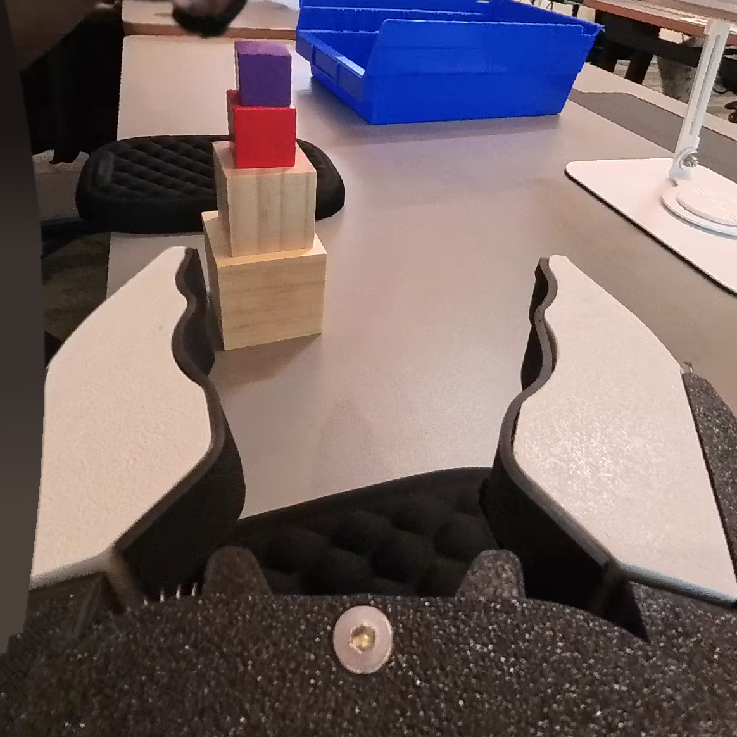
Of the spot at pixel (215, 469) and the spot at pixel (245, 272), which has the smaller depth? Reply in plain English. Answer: Pretty sure it's the spot at pixel (215, 469).
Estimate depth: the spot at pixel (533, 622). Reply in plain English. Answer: Depth: 0.056 metres.
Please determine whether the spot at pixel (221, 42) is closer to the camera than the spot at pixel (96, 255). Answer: Yes.
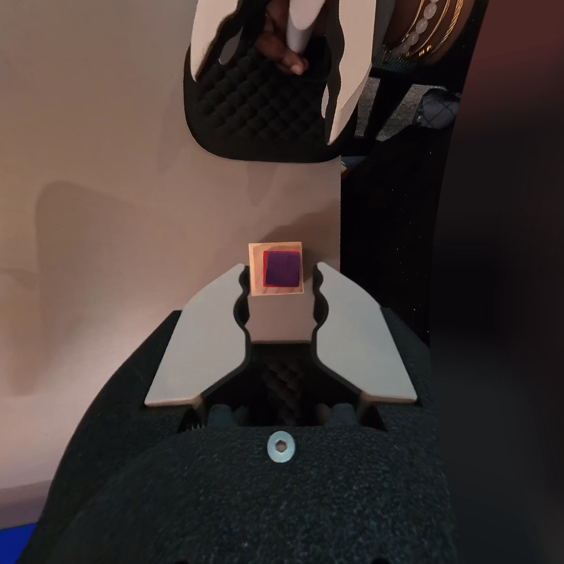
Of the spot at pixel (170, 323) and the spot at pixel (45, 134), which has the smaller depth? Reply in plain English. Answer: Pretty sure it's the spot at pixel (170, 323).
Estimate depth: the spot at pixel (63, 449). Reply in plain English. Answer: Depth: 0.268 metres.
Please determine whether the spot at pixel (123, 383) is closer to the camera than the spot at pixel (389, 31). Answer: Yes.
